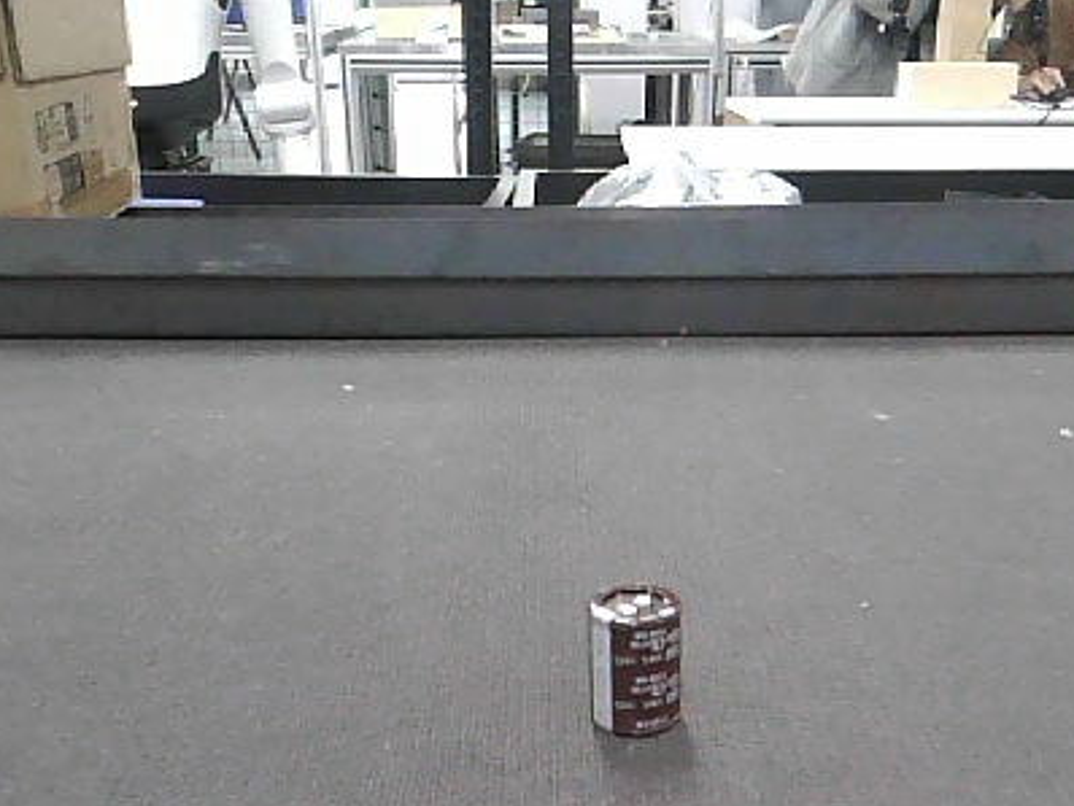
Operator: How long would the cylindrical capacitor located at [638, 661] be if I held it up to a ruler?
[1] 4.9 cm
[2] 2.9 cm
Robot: 1
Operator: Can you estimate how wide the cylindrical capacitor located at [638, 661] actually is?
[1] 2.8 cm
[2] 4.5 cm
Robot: 1
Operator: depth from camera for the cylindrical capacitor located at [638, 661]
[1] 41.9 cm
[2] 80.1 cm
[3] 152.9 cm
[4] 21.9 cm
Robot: 1
